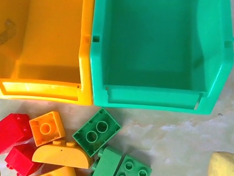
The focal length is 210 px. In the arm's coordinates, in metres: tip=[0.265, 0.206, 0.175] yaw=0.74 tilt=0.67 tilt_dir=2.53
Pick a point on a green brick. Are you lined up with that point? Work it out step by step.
Green brick: pixel (97, 132)
Spot straight below the gripper: (126, 141)
Gap right in the image ≈ -0.031 m
Gap up in the image ≈ 0.012 m
Image right, in the arm's axes = (cos(yaw), sin(yaw)) = (cos(0.74), sin(0.74)) = (0.738, 0.674)
Image up, in the arm's axes = (-sin(yaw), cos(yaw)) = (-0.674, 0.738)
Move = gap right × image right + gap up × image up = -0.031 × (0.738, 0.674) + 0.012 × (-0.674, 0.738) = (-0.031, -0.012) m
Target = tip + move = (0.265, 0.206) + (-0.031, -0.012) = (0.234, 0.194) m
Distance to move = √((-0.031)² + (-0.012)²) = 0.033 m
Lined up (within 0.02 m)? 0.033 ≥ 0.02, so no
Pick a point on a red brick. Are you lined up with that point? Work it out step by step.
Red brick: pixel (8, 132)
Spot straight below the gripper: (126, 141)
Gap right in the image ≈ -0.131 m
Gap up in the image ≈ 0.014 m
Image right, in the arm's axes = (cos(yaw), sin(yaw)) = (cos(0.74), sin(0.74)) = (0.738, 0.674)
Image up, in the arm's axes = (-sin(yaw), cos(yaw)) = (-0.674, 0.738)
Move = gap right × image right + gap up × image up = -0.131 × (0.738, 0.674) + 0.014 × (-0.674, 0.738) = (-0.106, -0.078) m
Target = tip + move = (0.265, 0.206) + (-0.106, -0.078) = (0.159, 0.128) m
Distance to move = √((-0.106)² + (-0.078)²) = 0.132 m
Lined up (within 0.02 m)? 0.132 ≥ 0.02, so no
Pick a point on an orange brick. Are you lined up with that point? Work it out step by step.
Orange brick: pixel (47, 128)
Spot straight below the gripper: (126, 141)
Gap right in the image ≈ -0.090 m
Gap up in the image ≈ 0.017 m
Image right, in the arm's axes = (cos(yaw), sin(yaw)) = (cos(0.74), sin(0.74)) = (0.738, 0.674)
Image up, in the arm's axes = (-sin(yaw), cos(yaw)) = (-0.674, 0.738)
Move = gap right × image right + gap up × image up = -0.090 × (0.738, 0.674) + 0.017 × (-0.674, 0.738) = (-0.078, -0.048) m
Target = tip + move = (0.265, 0.206) + (-0.078, -0.048) = (0.187, 0.158) m
Distance to move = √((-0.078)² + (-0.048)²) = 0.092 m
Lined up (within 0.02 m)? 0.092 ≥ 0.02, so no
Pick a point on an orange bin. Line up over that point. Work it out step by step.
Orange bin: pixel (32, 84)
Spot straight below the gripper: (126, 141)
Gap right in the image ≈ -0.096 m
Gap up in the image ≈ 0.064 m
Image right, in the arm's axes = (cos(yaw), sin(yaw)) = (cos(0.74), sin(0.74)) = (0.738, 0.674)
Image up, in the arm's axes = (-sin(yaw), cos(yaw)) = (-0.674, 0.738)
Move = gap right × image right + gap up × image up = -0.096 × (0.738, 0.674) + 0.064 × (-0.674, 0.738) = (-0.114, -0.017) m
Target = tip + move = (0.265, 0.206) + (-0.114, -0.017) = (0.151, 0.189) m
Distance to move = √((-0.114)² + (-0.017)²) = 0.115 m
Already lined up (within 0.02 m)? 0.115 ≥ 0.02, so no
